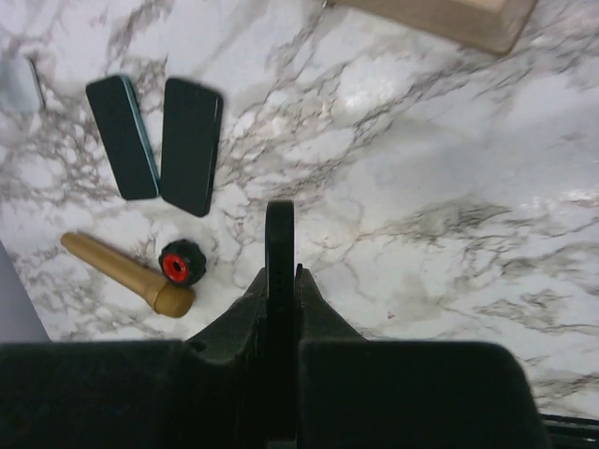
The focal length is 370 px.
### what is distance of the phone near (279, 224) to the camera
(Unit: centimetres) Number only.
11.0

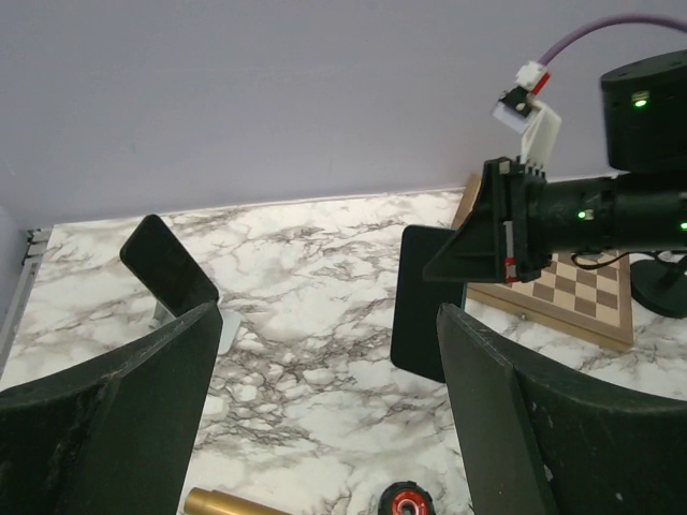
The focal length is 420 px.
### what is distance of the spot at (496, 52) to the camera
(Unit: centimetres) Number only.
64.3

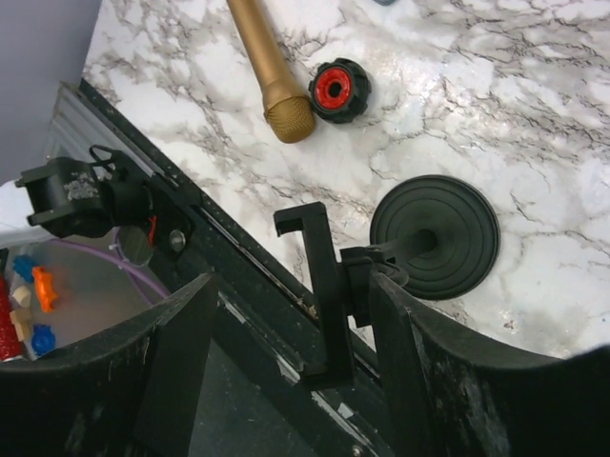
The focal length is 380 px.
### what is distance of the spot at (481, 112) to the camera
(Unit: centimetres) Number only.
30.9

